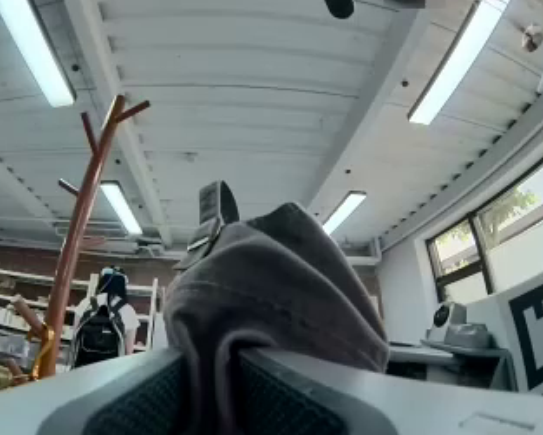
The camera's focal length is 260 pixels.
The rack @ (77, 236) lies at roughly 15 in from the camera.
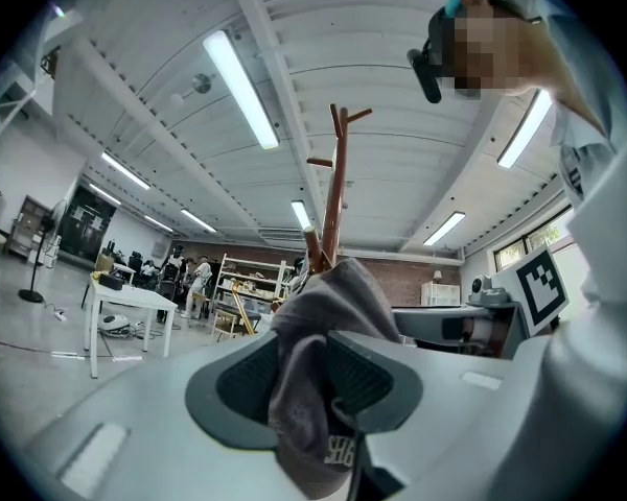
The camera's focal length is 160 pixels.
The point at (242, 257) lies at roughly 183 in from the camera.
